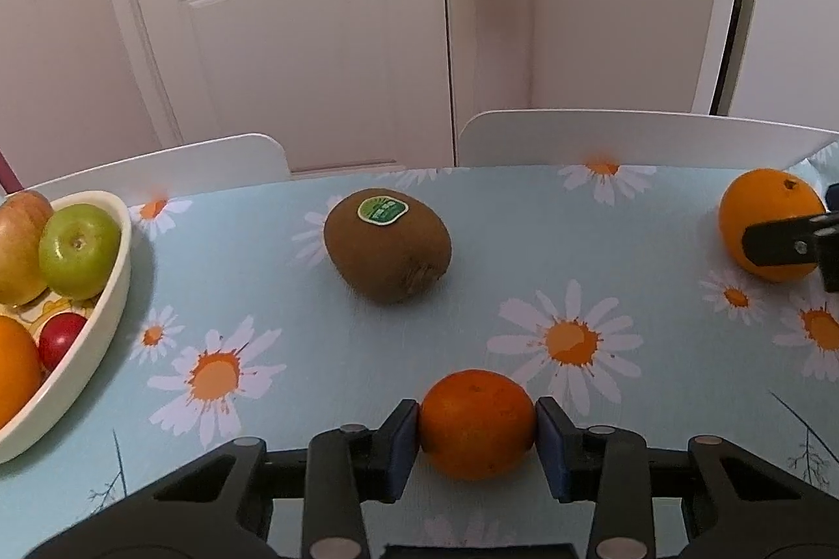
In this photo, of the small mandarin near column 477, row 425 and the cream bowl near column 111, row 298, the one closer to the camera is the small mandarin.
Between the daisy-print tablecloth near column 648, row 266 and the kiwi near column 388, row 246, the one more in the foreground is the kiwi.
The width across the kiwi near column 388, row 246 works out to 5 centimetres.
